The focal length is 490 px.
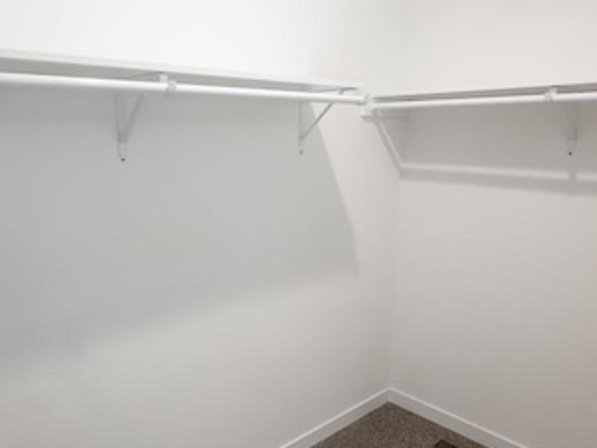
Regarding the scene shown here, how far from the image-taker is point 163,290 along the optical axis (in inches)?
64.1

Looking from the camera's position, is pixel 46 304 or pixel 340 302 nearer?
pixel 46 304

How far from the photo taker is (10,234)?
1.28 meters

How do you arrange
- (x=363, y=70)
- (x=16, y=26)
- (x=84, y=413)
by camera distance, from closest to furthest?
(x=16, y=26)
(x=84, y=413)
(x=363, y=70)

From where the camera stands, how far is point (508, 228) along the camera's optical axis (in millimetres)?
2144

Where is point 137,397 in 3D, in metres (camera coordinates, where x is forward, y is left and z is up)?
(1.61, 0.55, -0.59)

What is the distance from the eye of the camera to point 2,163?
124 centimetres

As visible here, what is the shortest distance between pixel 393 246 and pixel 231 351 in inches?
41.6

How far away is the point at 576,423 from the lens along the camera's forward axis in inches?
81.0

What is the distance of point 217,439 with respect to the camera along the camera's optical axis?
6.13ft

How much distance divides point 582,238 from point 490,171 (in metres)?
0.44

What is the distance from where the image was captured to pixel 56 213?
1.35 meters

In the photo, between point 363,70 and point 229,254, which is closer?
point 229,254

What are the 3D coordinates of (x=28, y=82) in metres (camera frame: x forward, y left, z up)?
(1.03, 0.59, 0.31)

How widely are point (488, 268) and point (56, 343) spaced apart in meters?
1.77

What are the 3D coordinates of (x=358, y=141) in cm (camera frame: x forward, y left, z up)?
(223, -25, 37)

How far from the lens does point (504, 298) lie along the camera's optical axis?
7.19 feet

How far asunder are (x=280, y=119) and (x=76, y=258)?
0.91m

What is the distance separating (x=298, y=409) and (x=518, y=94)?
1.56 meters

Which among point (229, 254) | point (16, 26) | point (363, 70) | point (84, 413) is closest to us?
point (16, 26)

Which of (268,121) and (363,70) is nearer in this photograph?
(268,121)

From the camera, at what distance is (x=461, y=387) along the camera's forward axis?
7.82 ft

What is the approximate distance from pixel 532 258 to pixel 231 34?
1.49 metres
